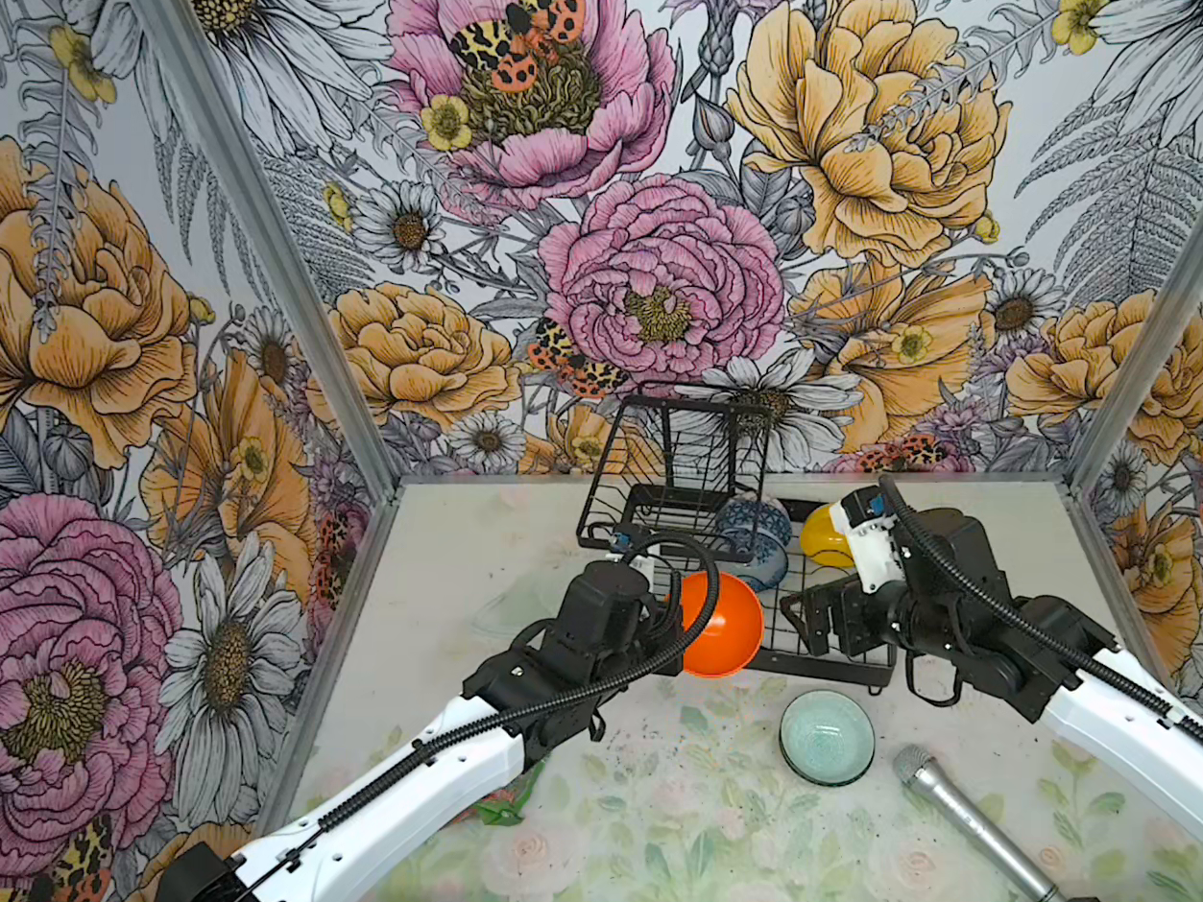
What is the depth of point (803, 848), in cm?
85.2
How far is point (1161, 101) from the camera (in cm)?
83.8
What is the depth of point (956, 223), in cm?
95.1
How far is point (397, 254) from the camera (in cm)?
97.4
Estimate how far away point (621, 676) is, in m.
0.644
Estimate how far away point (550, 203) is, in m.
0.921
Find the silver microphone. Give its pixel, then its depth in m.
(916, 763), 0.880 m
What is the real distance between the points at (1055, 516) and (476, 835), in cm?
100.7
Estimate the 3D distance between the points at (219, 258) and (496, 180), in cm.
33.5
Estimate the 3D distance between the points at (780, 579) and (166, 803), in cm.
77.0
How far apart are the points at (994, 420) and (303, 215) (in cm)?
104.2
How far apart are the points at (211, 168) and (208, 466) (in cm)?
34.3
